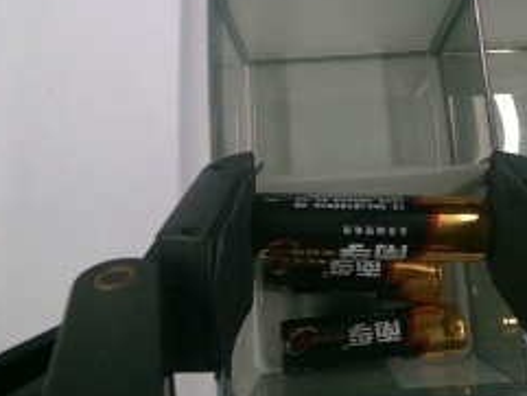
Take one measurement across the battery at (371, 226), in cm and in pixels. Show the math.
True size ~ 1.1 cm
Endpoints: (371, 259), (372, 196)
Size in pixels = sqrt((372 - 371)**2 + (259 - 196)**2) = 63 px
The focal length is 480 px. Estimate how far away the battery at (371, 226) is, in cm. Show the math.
Distance = focal length * true size / size in pixels = 480 * 1.1 / 63 = 8.4 cm
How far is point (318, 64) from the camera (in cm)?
15.6
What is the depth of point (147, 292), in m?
0.06
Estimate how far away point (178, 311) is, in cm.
6.6
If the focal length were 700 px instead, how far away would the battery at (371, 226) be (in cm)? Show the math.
Distance = focal length * true size / size in pixels = 700 * 1.1 / 63 = 12.2 cm
